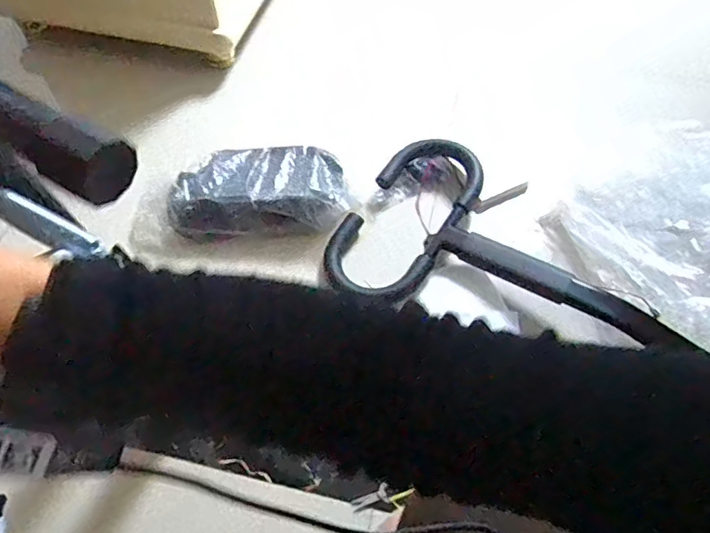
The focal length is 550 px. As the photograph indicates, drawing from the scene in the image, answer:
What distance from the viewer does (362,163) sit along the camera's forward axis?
2050 millimetres

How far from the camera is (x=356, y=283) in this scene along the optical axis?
97.6cm

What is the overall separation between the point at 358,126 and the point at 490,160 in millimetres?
530

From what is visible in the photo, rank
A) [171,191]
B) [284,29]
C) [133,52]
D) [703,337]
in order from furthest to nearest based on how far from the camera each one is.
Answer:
[284,29], [133,52], [171,191], [703,337]

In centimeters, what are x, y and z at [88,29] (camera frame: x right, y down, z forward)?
(-64.4, -57.2, 131.7)

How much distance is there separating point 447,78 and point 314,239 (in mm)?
957

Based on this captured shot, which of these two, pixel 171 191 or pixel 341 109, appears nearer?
pixel 171 191

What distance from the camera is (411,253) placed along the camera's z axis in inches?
40.40

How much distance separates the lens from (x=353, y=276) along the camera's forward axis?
99.3cm

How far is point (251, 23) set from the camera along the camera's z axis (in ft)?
4.498

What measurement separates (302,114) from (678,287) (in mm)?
1389

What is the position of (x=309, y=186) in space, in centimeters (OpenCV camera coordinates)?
(-8.2, -14.5, 99.1)

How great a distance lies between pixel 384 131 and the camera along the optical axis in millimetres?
1960

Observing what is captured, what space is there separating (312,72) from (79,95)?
2.454 ft

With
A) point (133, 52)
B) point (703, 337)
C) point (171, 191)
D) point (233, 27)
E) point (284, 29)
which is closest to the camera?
point (703, 337)

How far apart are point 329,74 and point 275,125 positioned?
0.879 ft

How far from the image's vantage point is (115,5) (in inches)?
48.98

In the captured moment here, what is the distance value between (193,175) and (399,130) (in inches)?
39.82

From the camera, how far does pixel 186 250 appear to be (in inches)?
41.51

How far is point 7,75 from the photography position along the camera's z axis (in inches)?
57.93

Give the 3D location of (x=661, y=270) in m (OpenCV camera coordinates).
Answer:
(0.492, 0.006, 0.876)

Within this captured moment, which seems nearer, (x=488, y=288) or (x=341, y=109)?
(x=488, y=288)

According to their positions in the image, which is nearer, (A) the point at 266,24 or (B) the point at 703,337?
(B) the point at 703,337
